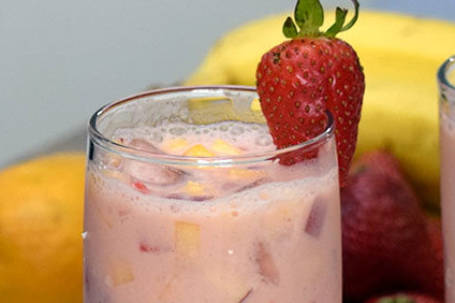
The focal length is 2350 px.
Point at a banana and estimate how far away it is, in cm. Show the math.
Position in the image: (385, 78)
Edge pixels: (216, 43), (435, 95)
Apparent span = √((435 − 216)² + (95 − 43)²) = 225 px
Actual span ≈ 8.7 cm
Depth = focal length × actual span ÷ apparent span = 2350 × 8.7 ÷ 225 = 90.9 cm
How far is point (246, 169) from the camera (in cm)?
57.7
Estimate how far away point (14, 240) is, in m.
0.75
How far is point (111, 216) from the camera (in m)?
0.59
